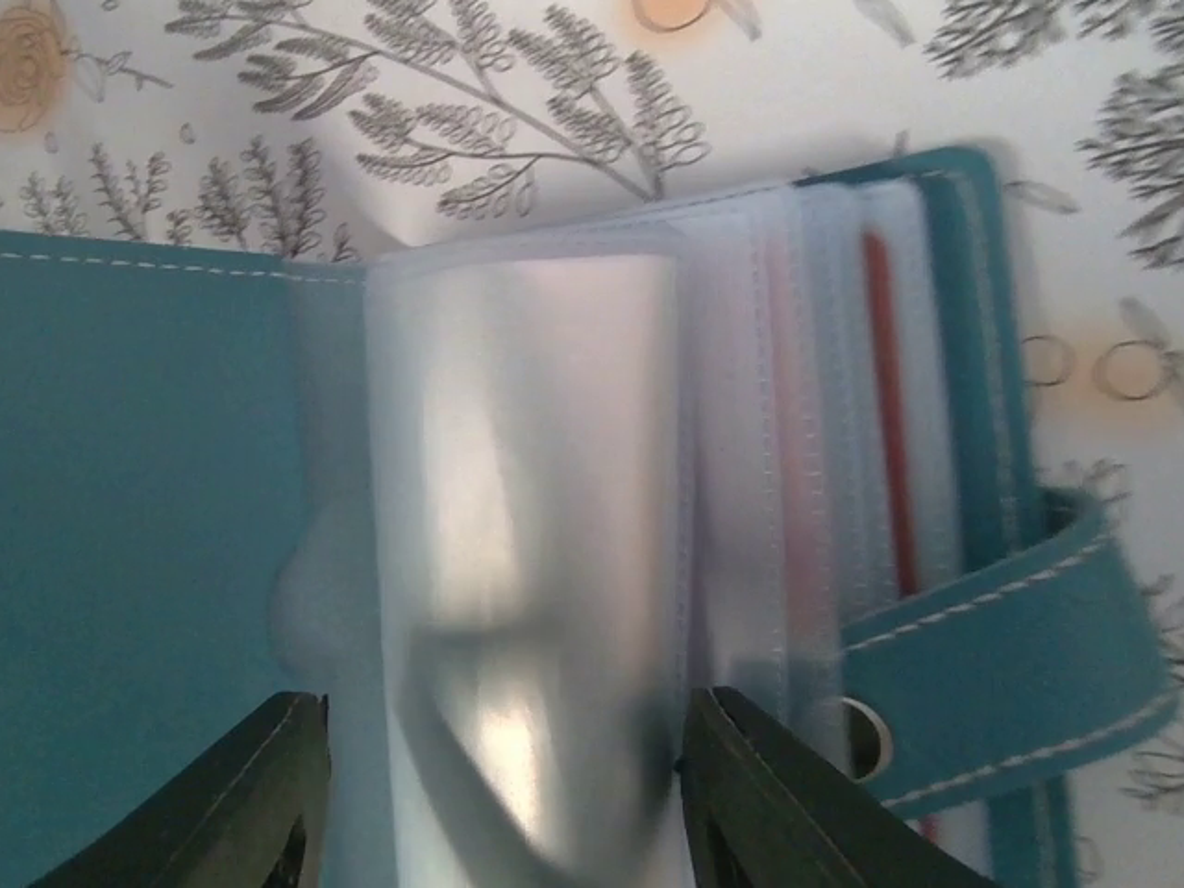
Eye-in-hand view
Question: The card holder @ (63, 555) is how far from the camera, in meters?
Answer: 0.100 m.

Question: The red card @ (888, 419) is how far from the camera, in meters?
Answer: 0.091 m.

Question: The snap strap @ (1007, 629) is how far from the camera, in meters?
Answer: 0.080 m.

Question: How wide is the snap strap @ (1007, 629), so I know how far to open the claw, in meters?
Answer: 0.021 m.

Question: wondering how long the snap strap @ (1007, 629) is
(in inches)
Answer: 1.2 in.

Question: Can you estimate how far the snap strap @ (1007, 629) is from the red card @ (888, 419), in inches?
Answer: 1.0 in.

